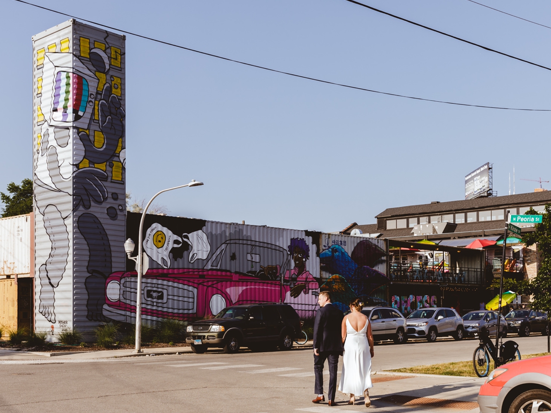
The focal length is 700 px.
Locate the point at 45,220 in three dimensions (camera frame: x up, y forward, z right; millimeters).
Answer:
(-594, 29752, -9631)

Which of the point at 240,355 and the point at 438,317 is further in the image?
the point at 438,317

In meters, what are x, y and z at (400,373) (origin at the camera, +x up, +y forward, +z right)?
(-3.86, 16.25, 2.88)

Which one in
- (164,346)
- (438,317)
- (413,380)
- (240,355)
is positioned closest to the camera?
(413,380)

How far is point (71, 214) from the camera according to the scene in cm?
2849

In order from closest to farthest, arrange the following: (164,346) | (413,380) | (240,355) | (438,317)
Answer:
(413,380)
(240,355)
(164,346)
(438,317)

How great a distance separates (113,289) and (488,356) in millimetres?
18359

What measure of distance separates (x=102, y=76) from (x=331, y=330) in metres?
21.6

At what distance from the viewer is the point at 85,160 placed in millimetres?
28959

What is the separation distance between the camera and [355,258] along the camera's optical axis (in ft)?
141

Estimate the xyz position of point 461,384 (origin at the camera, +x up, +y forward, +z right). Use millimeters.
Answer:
(-3510, 13798, 3667)

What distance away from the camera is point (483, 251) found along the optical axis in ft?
177

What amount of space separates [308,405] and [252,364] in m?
8.45

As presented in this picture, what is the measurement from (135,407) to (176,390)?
2442 millimetres

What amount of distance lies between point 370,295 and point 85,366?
26.6 meters

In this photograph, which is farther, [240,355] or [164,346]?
[164,346]

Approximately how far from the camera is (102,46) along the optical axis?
3013 centimetres

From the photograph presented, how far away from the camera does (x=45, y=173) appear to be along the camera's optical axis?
97.9 ft

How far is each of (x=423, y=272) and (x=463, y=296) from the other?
6272 millimetres

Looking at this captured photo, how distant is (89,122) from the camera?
2921 cm

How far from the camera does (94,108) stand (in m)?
29.4

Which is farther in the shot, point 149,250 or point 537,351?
point 149,250

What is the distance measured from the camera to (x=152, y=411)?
421 inches
